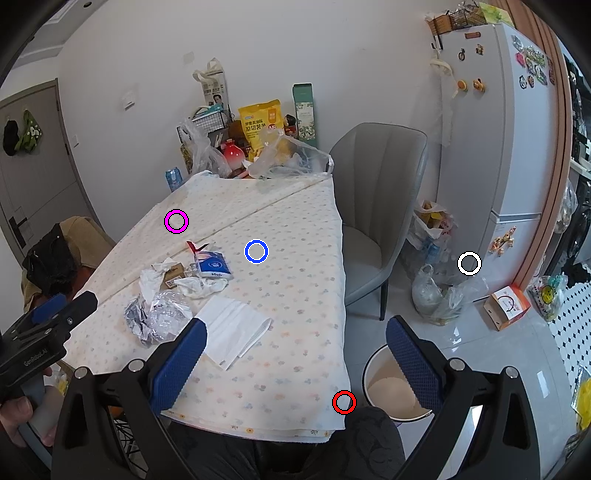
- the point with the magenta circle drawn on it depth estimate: 0.620 m
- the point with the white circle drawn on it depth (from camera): 0.915 m
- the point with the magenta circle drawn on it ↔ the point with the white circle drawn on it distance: 1.301 m
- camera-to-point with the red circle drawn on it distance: 0.221 m
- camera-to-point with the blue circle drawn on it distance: 0.444 m
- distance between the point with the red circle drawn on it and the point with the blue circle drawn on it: 0.316 m
